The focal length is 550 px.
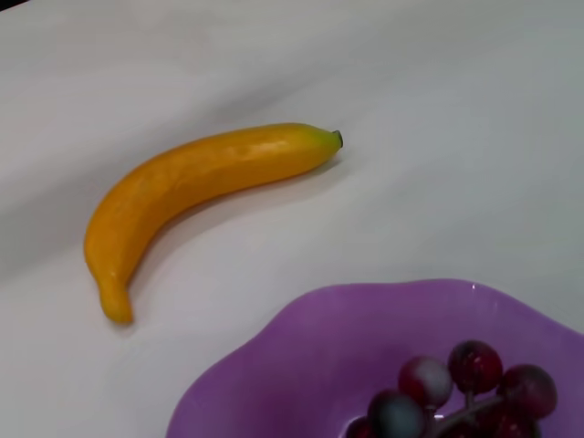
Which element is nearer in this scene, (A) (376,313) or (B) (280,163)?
(A) (376,313)

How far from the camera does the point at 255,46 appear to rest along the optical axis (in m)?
0.499

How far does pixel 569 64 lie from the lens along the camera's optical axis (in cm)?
45.1

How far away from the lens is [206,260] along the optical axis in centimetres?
35.1

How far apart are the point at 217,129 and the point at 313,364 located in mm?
226

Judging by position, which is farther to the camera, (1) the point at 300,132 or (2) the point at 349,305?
(1) the point at 300,132

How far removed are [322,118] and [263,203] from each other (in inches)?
3.79

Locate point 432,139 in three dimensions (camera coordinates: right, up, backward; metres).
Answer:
(0.099, 0.060, -0.407)

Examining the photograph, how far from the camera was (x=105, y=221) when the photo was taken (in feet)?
1.107

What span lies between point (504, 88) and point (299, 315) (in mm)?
275

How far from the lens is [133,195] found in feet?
1.130

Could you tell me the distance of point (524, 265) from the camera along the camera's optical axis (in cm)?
33.5

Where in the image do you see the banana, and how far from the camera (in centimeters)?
[196, 182], 35.9 centimeters

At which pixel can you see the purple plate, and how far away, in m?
(301, 365), 0.267 m

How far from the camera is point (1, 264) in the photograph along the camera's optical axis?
0.361 meters

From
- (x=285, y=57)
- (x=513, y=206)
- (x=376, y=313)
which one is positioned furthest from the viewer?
(x=285, y=57)

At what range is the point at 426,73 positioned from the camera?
1.498 feet

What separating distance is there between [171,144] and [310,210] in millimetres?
128

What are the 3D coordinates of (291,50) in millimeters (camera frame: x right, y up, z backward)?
(-6, 150, -491)
